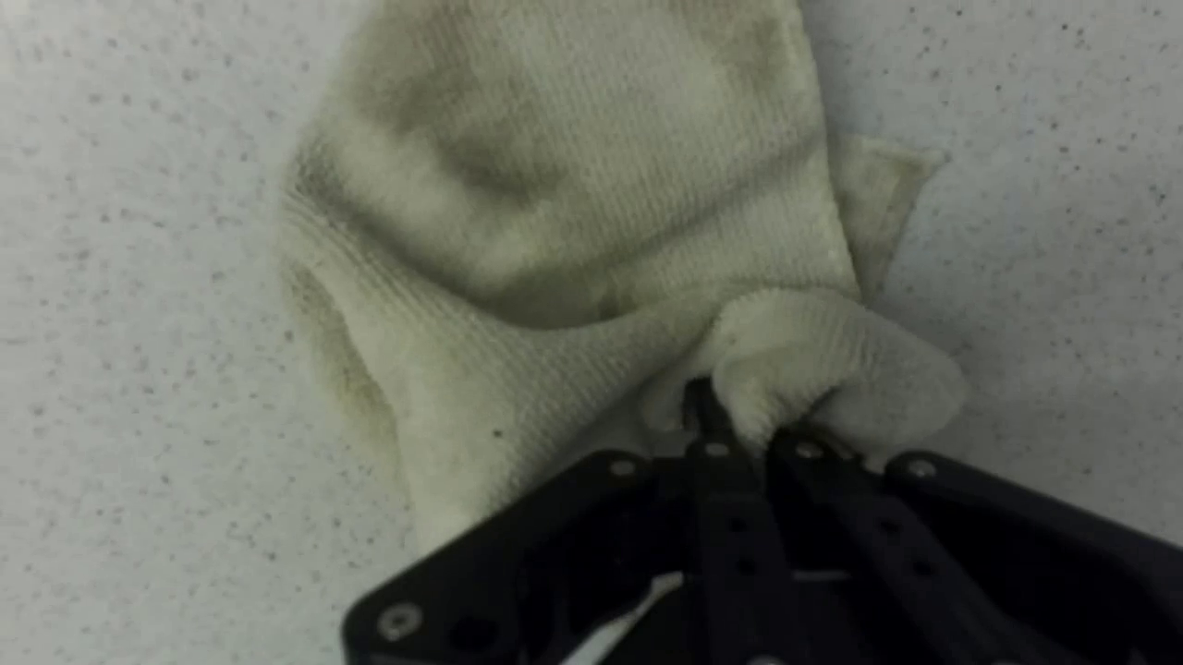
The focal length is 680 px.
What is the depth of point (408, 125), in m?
0.148
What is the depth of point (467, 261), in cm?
15.8
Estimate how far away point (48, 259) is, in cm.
15.1
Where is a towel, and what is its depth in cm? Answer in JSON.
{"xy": [589, 227], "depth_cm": 15.9}
